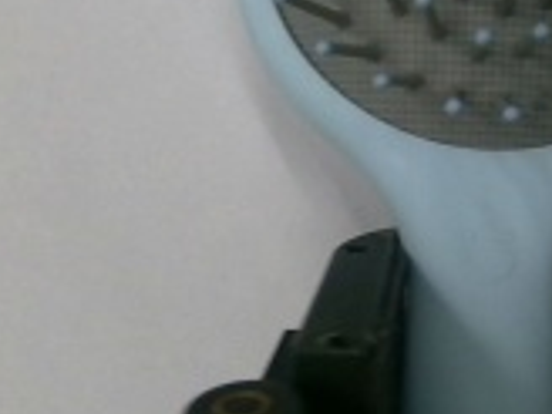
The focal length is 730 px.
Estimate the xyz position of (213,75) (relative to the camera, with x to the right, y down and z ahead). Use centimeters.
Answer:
(-0.9, -2.1, 12.1)

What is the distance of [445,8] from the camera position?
0.275ft

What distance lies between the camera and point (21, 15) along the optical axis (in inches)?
5.17

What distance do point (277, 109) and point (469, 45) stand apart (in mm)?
40

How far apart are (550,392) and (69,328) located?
0.249ft

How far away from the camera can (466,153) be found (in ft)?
0.272

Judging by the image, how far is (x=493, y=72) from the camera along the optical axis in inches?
3.24

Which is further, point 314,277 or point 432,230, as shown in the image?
point 314,277

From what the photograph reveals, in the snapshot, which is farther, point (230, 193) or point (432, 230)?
point (230, 193)

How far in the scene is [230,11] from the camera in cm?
12.1

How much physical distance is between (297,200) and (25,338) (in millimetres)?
48

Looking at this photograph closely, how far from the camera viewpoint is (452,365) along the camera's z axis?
0.268 ft

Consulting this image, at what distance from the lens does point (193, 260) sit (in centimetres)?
11.8

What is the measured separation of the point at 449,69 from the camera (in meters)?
0.084

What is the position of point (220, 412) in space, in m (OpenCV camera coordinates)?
(-0.004, 0.018, 0.066)

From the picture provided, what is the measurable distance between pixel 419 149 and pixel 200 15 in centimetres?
5.3

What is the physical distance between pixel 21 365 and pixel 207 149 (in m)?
0.044

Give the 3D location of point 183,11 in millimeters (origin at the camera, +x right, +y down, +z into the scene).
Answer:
(-14, -31, 123)

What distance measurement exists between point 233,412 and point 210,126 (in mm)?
62

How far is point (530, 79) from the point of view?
81 millimetres
